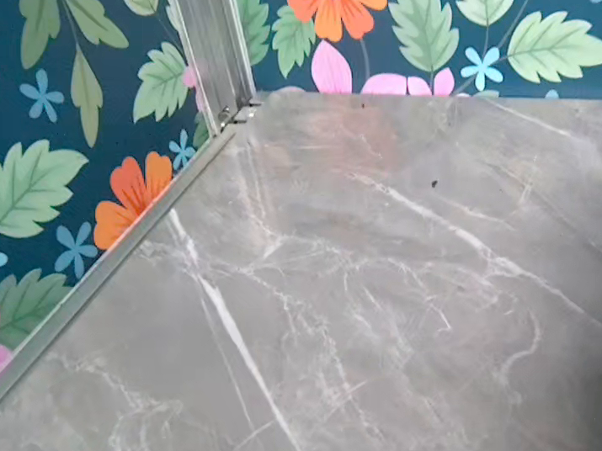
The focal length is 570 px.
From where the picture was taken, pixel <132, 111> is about 449 millimetres away.
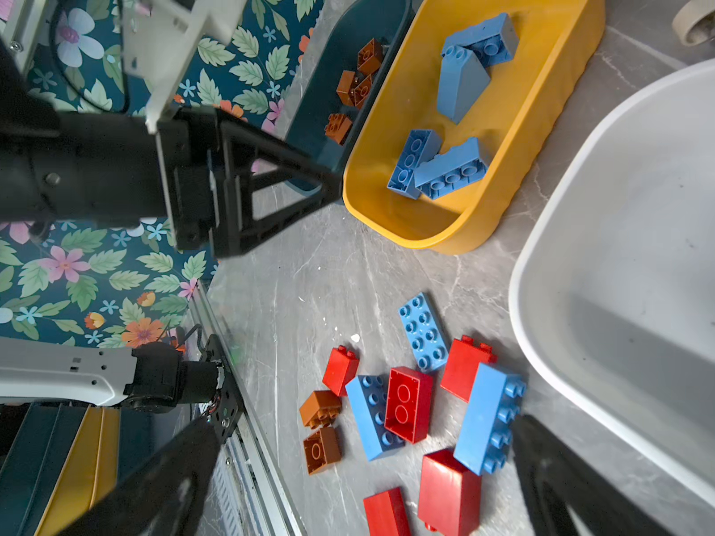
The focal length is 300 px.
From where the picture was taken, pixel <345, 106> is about 453 millimetres away.
